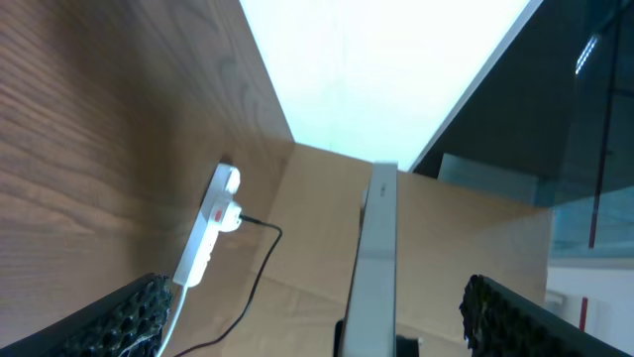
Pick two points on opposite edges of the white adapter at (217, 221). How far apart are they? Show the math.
True span: about 20.3 cm
Edges: (193, 285), (237, 171)
Apparent span = sqrt((237 - 193)^2 + (285 - 171)^2) = 122 px
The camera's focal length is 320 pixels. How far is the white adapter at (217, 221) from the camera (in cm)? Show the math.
Depth = focal length * true span / apparent span = 320 * 20.3 / 122 = 53.2 cm
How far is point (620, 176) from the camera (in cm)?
229.2
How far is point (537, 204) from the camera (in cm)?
88.7
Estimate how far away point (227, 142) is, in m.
0.560
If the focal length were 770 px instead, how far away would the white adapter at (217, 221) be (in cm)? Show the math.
Depth = focal length * true span / apparent span = 770 * 20.3 / 122 = 128.1 cm
